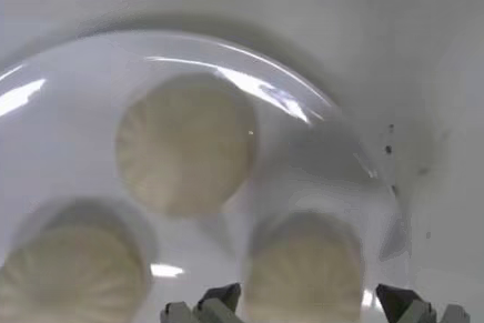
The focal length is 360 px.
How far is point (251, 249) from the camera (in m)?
0.249
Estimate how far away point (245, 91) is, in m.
0.238
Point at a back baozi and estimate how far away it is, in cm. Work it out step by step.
Pixel: (303, 272)
Edge pixels: (246, 279), (362, 279)
Span in pixels = 362 - 246 = 116 px
Real span ≈ 8.3 cm
Distance from the camera = focal length * real span / span in pixels = 360 * 8.3 / 116 = 25.8 cm
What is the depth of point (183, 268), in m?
0.244
